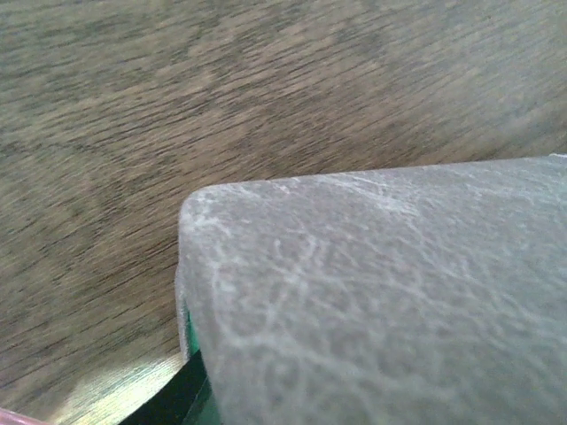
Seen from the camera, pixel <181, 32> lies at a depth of 0.074 m.
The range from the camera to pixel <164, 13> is 0.072 m.
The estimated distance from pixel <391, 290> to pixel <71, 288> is 0.070 m.
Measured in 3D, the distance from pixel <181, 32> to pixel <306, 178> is 0.045 m.
